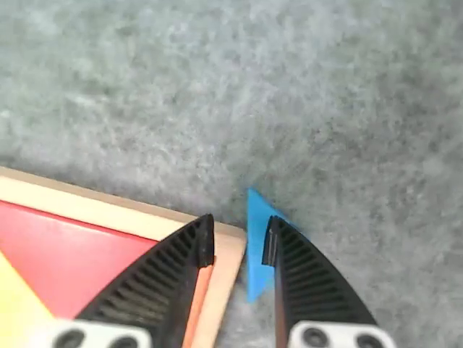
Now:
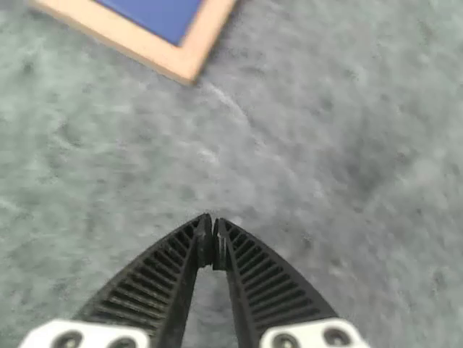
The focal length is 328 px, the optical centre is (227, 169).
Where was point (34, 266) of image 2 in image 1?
out of view
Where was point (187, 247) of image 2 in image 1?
on the gripper
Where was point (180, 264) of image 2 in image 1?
on the gripper
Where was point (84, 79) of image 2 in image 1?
out of view
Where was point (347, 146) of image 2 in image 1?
out of view
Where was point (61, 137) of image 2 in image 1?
out of view
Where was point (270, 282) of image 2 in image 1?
on the gripper
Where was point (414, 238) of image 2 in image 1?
out of view
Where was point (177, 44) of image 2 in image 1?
out of view
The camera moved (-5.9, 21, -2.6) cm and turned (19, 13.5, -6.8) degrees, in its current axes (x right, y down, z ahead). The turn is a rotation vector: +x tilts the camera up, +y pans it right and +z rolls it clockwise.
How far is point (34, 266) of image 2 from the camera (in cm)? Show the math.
In image 1: out of view, so can't triangulate
Depth by eye ≈ 11.8 cm
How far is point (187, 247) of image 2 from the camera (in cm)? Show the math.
In image 1: it moves with the camera, so can't triangulate
Depth by eye ≈ 11.1 cm
